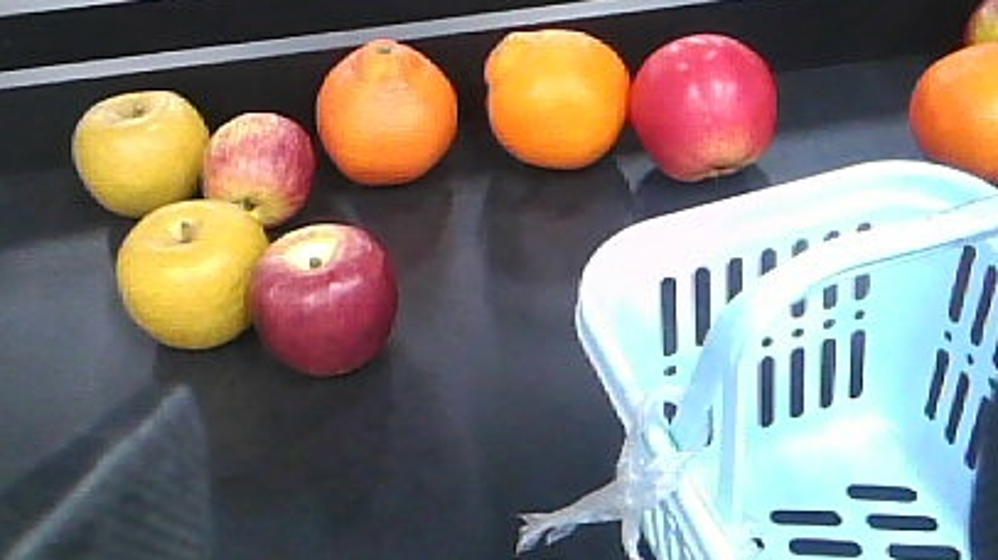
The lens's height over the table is 47.8 centimetres.
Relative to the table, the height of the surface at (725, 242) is 13.7 centimetres.
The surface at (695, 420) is 17.0 centimetres above the table.
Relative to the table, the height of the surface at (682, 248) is 13.9 centimetres.
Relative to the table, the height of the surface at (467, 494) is 0.0 centimetres.
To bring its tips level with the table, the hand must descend 38.3 centimetres.
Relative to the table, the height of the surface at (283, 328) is 4.2 centimetres.
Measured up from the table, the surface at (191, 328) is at 2.6 centimetres.
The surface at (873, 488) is 0.0 centimetres above the table.
